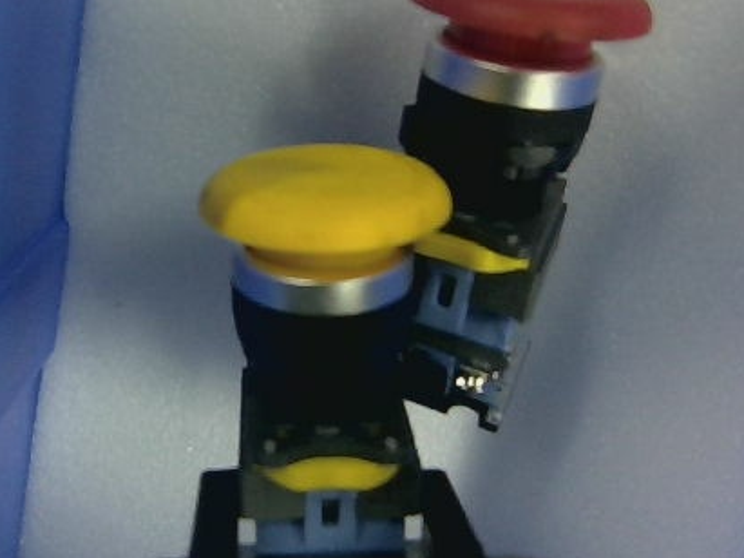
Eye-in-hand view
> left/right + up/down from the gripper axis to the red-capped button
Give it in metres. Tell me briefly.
Move the gripper 0.029 m right and 0.093 m up.
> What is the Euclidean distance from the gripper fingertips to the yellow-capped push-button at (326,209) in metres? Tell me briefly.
Looks like 0.070 m.
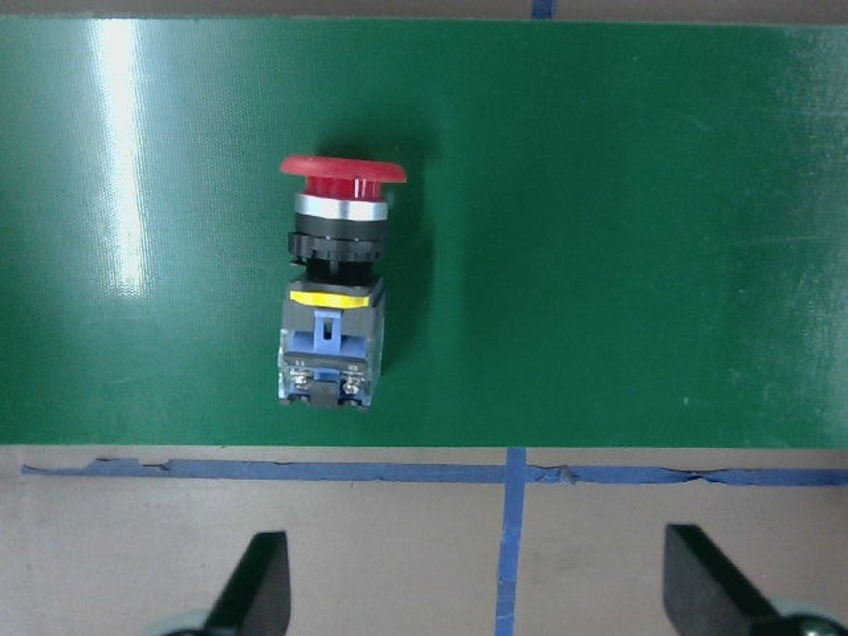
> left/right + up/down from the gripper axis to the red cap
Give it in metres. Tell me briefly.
Move the gripper 0.039 m left and 0.098 m up.
